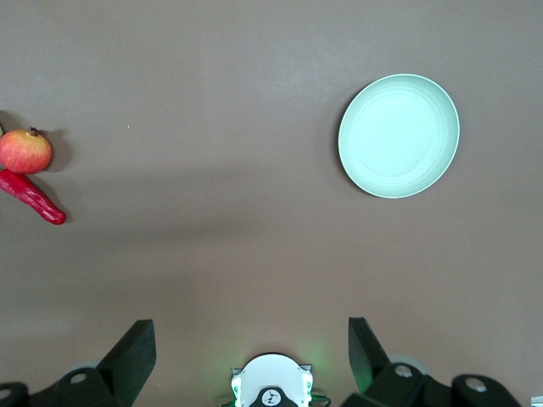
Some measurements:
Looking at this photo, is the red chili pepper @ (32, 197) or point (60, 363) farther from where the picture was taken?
Point (60, 363).

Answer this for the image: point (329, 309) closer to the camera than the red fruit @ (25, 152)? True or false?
False.

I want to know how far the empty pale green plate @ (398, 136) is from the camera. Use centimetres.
61.4 cm.

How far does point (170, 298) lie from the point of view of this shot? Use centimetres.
70.0 cm.

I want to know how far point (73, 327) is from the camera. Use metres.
0.716 m.

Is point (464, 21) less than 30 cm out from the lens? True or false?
False.

